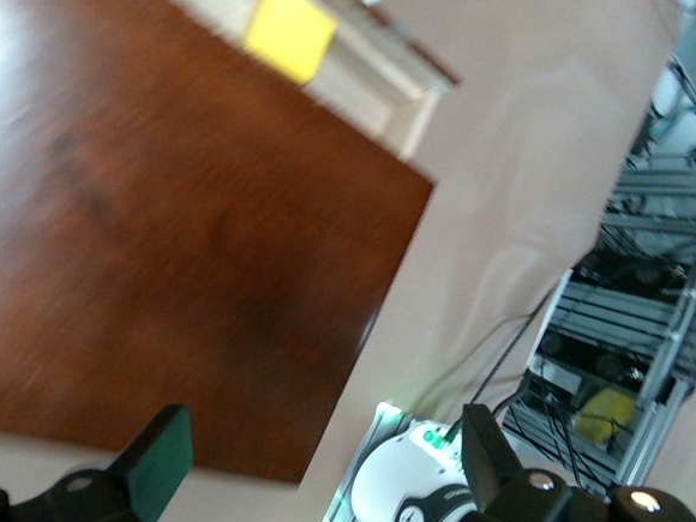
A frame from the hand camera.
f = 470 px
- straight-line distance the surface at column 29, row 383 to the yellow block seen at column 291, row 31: 27.6 centimeters
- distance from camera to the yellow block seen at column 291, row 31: 33.0 centimeters
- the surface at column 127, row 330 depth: 26.7 centimeters
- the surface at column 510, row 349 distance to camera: 73.5 centimeters
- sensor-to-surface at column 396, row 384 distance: 64.5 centimeters
